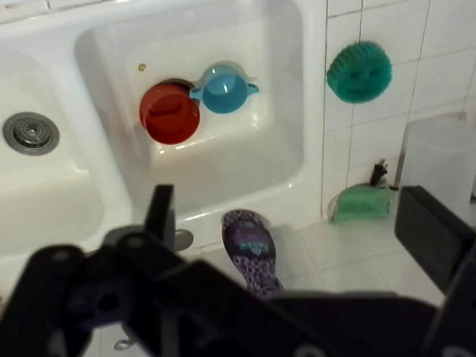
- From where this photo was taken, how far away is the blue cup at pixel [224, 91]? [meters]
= 0.866
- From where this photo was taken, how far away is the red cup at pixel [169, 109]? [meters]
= 0.908
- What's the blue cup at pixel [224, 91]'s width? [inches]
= 4.0
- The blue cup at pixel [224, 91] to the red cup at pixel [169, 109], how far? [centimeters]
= 13.0
